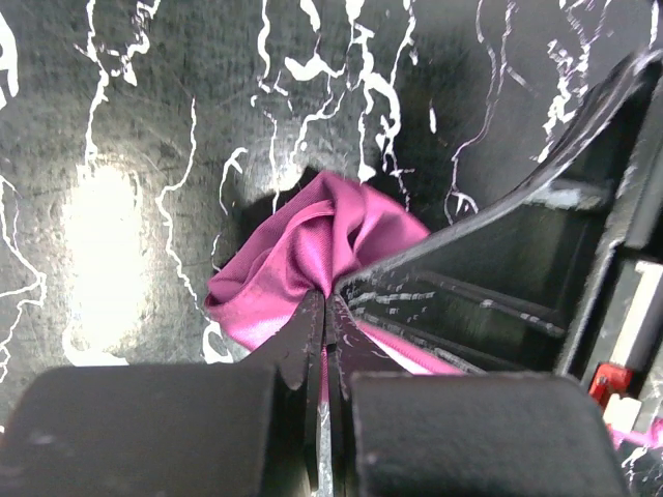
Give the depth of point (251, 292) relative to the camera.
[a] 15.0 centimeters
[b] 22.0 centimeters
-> a
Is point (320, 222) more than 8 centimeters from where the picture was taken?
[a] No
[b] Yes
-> b
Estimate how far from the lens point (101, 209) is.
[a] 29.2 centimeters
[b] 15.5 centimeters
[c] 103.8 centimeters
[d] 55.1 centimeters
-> b
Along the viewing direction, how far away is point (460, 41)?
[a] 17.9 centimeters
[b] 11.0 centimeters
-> a
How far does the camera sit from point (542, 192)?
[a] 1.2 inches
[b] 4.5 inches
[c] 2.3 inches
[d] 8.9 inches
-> b
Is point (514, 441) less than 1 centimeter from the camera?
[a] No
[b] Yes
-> a
